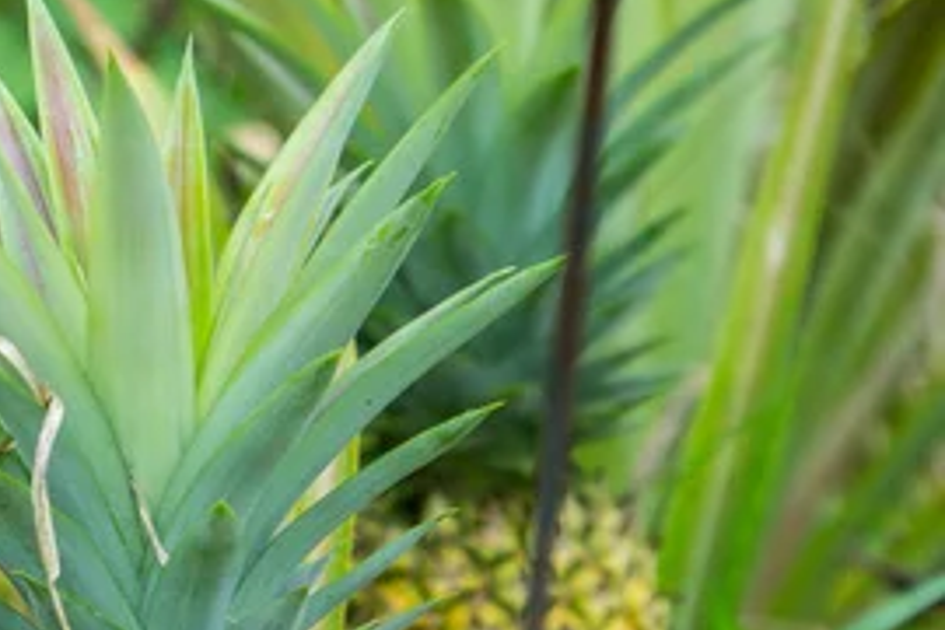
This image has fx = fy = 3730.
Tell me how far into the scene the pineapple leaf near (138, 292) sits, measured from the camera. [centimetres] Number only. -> 91.2
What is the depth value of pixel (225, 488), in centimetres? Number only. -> 93.6
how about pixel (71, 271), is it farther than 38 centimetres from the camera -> Yep
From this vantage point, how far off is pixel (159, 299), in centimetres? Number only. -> 91.5
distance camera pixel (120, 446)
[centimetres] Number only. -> 93.6
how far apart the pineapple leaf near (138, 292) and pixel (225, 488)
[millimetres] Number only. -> 56
